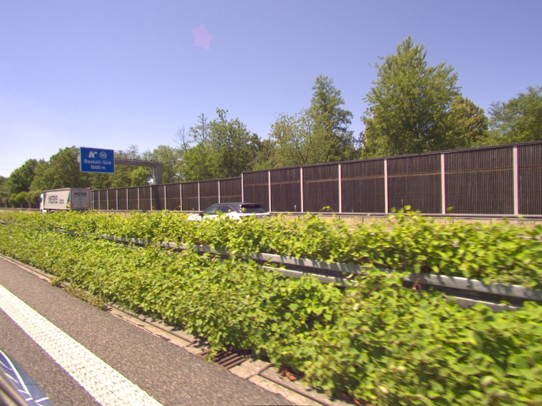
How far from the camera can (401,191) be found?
78.7ft

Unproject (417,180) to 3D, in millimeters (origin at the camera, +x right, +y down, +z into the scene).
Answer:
(10249, -1543, 23191)

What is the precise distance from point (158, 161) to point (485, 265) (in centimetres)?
5056

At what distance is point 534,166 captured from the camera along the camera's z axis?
18.7 metres

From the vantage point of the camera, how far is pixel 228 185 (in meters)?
37.3

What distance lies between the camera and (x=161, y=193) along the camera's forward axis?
4745 cm

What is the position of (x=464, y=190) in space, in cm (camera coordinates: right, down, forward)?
(1235, -79, 2115)

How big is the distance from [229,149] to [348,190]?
17.4 metres

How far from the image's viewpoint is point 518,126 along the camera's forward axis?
32.0m

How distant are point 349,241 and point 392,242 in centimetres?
55

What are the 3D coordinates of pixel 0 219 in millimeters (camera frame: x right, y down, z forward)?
(-14381, 872, 18496)

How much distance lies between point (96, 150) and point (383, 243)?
46534mm

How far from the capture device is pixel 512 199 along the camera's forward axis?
63.6 feet

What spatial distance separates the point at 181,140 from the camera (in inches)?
3087

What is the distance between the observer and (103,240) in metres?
8.87

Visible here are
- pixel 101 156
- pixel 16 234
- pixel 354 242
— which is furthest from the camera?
pixel 101 156

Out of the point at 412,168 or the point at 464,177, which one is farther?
the point at 412,168

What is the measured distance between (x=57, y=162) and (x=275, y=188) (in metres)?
70.2

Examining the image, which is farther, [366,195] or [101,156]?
[101,156]

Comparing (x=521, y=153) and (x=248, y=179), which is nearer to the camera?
(x=521, y=153)

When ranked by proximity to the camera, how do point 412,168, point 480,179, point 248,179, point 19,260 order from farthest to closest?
point 248,179 > point 412,168 > point 480,179 > point 19,260

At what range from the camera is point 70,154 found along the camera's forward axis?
3153 inches

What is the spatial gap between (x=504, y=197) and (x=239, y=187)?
23.8 meters
